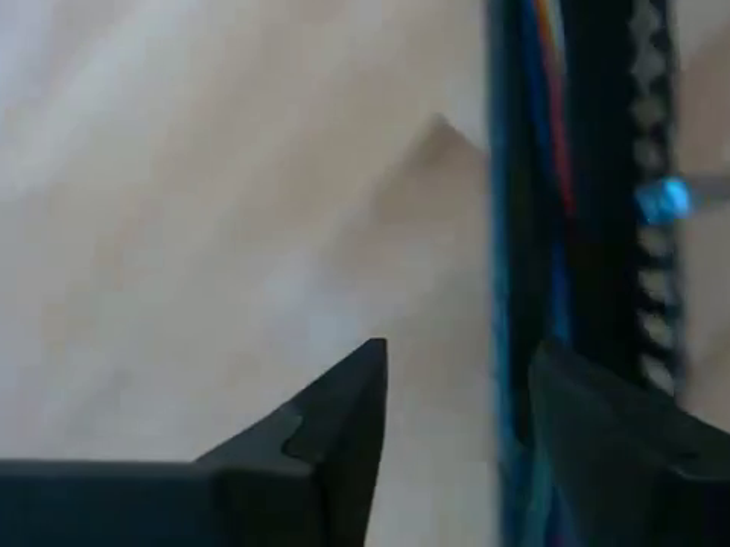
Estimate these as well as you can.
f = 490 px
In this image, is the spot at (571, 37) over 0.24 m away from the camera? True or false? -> False
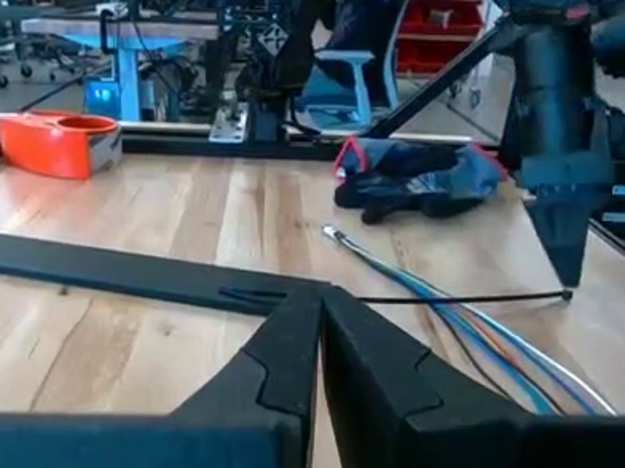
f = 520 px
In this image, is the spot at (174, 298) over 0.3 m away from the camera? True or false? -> True
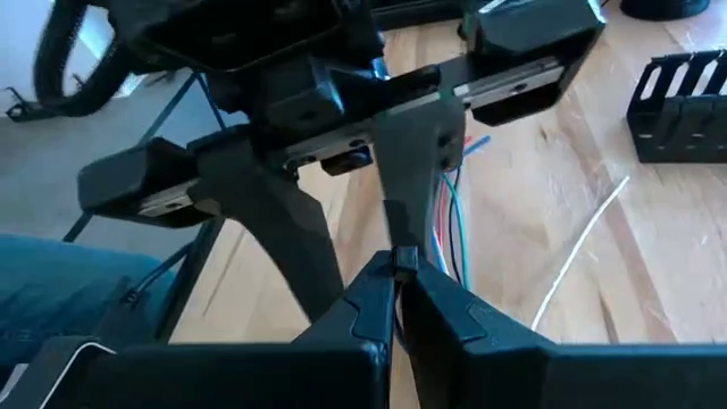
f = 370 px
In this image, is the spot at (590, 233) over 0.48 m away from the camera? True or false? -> False
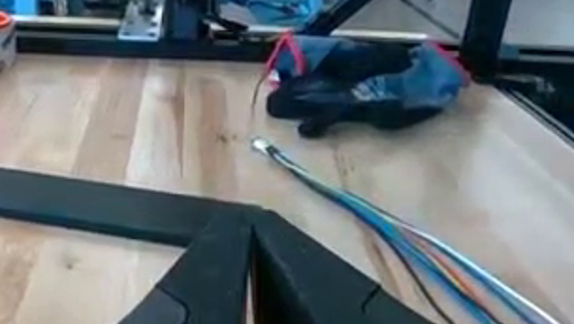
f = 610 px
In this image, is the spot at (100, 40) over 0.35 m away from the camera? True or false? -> True
